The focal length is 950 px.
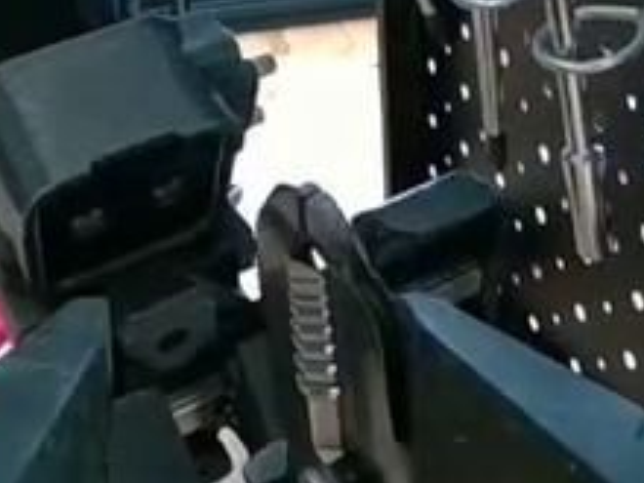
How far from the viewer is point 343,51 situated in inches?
26.06

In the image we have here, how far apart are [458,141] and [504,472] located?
12.09 inches

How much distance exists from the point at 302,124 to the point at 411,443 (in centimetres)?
48.7

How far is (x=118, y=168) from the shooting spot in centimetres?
18.4

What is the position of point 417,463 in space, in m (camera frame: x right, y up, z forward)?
(0.009, -0.022, 0.099)

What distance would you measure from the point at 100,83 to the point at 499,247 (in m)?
0.111

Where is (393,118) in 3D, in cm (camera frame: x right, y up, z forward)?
(2.8, 5.1, 39.7)

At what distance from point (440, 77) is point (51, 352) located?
1.020ft

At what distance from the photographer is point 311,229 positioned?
0.150m

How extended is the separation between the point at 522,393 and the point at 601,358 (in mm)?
254

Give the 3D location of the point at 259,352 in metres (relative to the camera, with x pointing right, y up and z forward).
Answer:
(-0.014, -0.024, 0.209)

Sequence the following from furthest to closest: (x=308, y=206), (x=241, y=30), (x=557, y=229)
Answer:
(x=241, y=30) > (x=557, y=229) > (x=308, y=206)

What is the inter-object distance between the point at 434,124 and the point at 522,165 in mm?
77

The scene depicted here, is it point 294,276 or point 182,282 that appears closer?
point 294,276

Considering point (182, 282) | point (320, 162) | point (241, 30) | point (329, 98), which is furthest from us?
point (241, 30)

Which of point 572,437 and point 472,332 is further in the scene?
point 472,332

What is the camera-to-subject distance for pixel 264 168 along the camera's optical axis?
0.538 meters

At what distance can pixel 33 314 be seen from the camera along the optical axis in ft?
0.723

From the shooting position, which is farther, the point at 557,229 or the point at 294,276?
the point at 557,229

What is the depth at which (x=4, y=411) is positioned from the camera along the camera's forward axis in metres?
0.074

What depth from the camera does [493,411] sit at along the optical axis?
0.083 meters

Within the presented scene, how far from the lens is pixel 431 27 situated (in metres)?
0.366

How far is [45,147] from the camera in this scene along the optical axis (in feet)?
0.587
